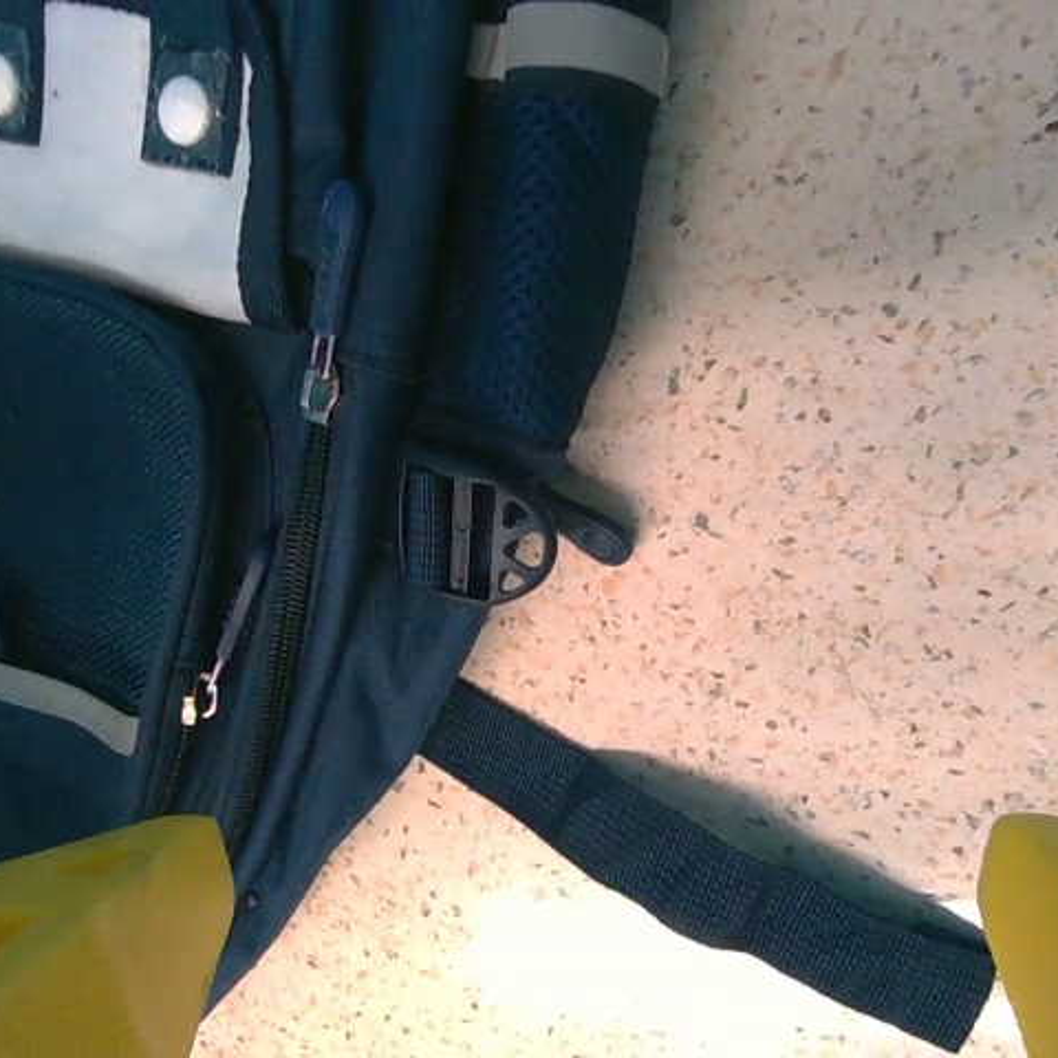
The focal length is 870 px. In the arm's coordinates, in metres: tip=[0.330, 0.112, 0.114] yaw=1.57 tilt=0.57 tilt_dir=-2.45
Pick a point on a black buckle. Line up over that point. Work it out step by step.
Black buckle: at (477, 527)
Going straight down, the gripper lands at: (783, 681)
Gap right in the image ≈ -0.057 m
Gap up in the image ≈ 0.034 m
Image right, in the arm's axes = (cos(yaw), sin(yaw)) = (cos(1.57), sin(1.57)) = (0.001, 1.000)
Image up, in the arm's axes = (-sin(yaw), cos(yaw)) = (-1.000, 0.001)
Move = gap right × image right + gap up × image up = -0.057 × (0.001, 1.000) + 0.034 × (-1.000, 0.001) = (-0.034, -0.057) m
Goal = tip + move = (0.330, 0.112) + (-0.034, -0.057) = (0.296, 0.055) m
Length of the move = √((-0.034)² + (-0.057)²) = 0.066 m
Lined up already (within 0.02 m)? 0.066 ≥ 0.02, so no
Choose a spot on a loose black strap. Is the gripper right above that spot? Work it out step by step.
Loose black strap: at (721, 871)
Going straight down, the gripper lands at: (783, 681)
Gap right in the image ≈ -0.013 m
Gap up in the image ≈ -0.043 m
Image right, in the arm's axes = (cos(yaw), sin(yaw)) = (cos(1.57), sin(1.57)) = (0.001, 1.000)
Image up, in the arm's axes = (-sin(yaw), cos(yaw)) = (-1.000, 0.001)
Move = gap right × image right + gap up × image up = -0.013 × (0.001, 1.000) + (-0.043) × (-1.000, 0.001) = (0.043, -0.013) m
Goal = tip + move = (0.330, 0.112) + (0.043, -0.013) = (0.373, 0.099) m
Length of the move = √(0.043² + (-0.013)²) = 0.045 m
Lined up (within 0.02 m)? 0.045 ≥ 0.02, so no
